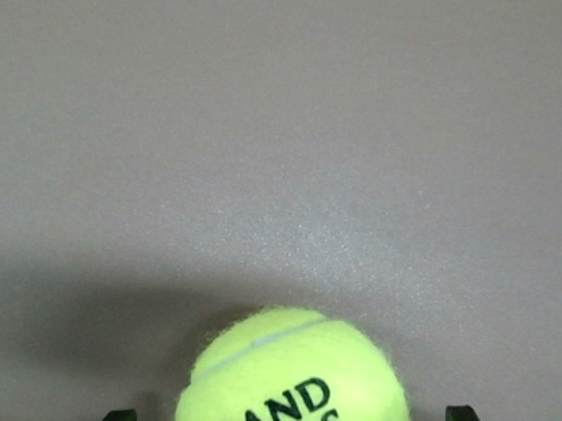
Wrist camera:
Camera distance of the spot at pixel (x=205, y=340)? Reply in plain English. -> From the viewpoint of this photo, the spot at pixel (x=205, y=340) is 0.182 meters away.
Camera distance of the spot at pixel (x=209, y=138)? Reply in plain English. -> From the viewpoint of this photo, the spot at pixel (x=209, y=138) is 0.194 meters away.
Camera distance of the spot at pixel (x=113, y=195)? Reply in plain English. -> From the viewpoint of this photo, the spot at pixel (x=113, y=195) is 0.188 meters away.
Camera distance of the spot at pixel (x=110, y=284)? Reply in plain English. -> From the viewpoint of this photo, the spot at pixel (x=110, y=284) is 0.183 meters away.
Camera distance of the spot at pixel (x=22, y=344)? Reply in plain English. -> From the viewpoint of this photo, the spot at pixel (x=22, y=344) is 0.178 meters away.
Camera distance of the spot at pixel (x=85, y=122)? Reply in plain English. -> From the viewpoint of this photo, the spot at pixel (x=85, y=122) is 0.192 meters away.
